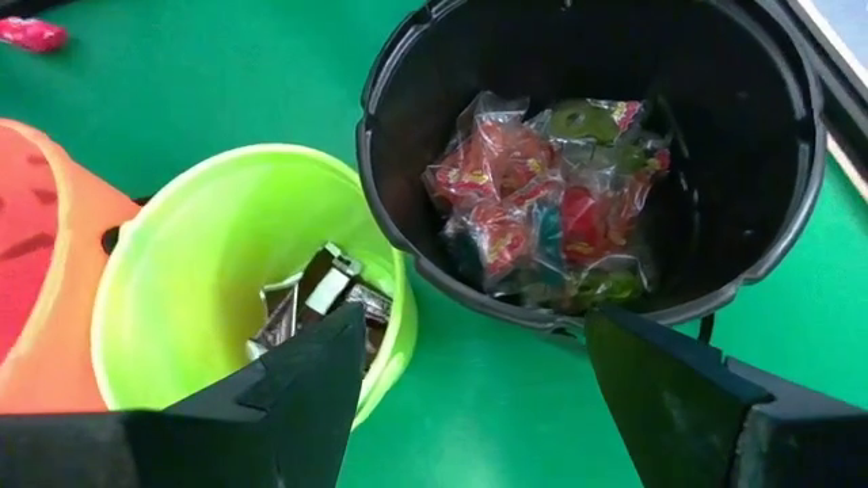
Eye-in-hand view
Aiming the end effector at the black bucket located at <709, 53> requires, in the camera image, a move up.
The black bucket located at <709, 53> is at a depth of 20.0 cm.
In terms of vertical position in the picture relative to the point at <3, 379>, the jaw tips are further up.
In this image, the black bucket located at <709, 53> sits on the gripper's right.
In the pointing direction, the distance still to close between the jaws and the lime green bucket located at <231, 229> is 14.5 cm.
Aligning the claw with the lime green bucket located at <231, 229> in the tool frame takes 13.2 cm left and 2.5 cm down.
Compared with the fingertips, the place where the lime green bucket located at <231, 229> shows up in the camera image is higher.
